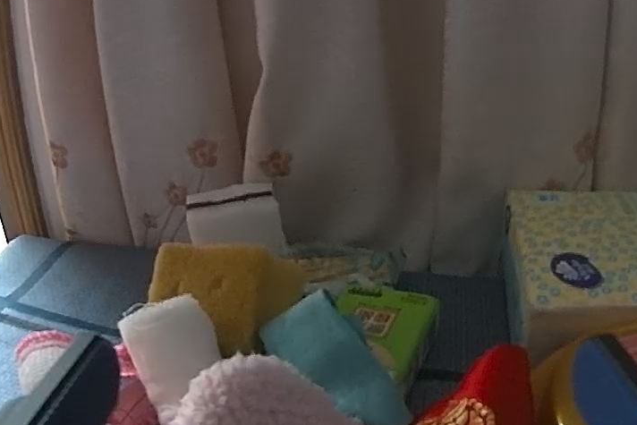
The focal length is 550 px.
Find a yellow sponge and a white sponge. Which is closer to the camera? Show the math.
Yellow sponge: at (216, 287), depth ≈ 22.2 cm
White sponge: at (233, 212), depth ≈ 30.2 cm
Depths: 22.2 < 30.2
Answer: yellow sponge
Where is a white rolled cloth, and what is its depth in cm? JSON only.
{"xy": [173, 340], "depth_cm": 18.9}
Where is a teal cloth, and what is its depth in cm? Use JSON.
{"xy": [333, 360], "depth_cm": 19.1}
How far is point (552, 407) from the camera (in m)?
0.16
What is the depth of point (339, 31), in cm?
27.8
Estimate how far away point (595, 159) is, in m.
0.32
